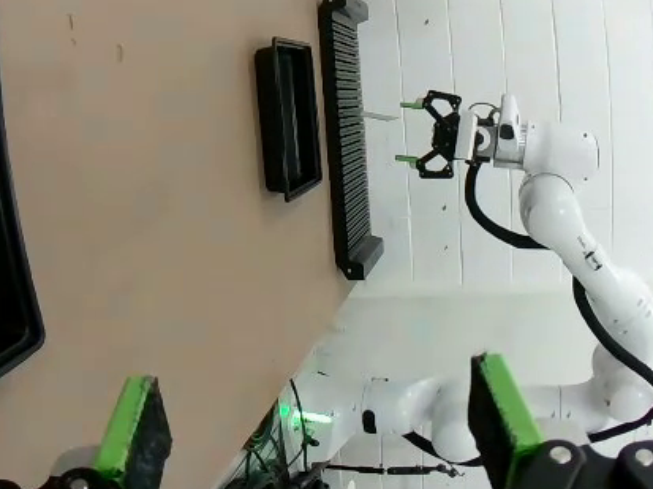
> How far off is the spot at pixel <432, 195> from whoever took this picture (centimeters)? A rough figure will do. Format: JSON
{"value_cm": 208}
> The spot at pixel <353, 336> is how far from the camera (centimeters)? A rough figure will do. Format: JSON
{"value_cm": 228}
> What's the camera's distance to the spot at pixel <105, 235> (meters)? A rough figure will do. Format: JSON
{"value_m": 0.38}
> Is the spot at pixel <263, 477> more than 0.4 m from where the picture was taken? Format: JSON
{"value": true}
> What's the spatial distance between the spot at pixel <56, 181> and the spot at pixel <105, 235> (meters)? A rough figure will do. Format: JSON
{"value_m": 0.06}
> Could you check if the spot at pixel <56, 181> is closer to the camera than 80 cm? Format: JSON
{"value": true}
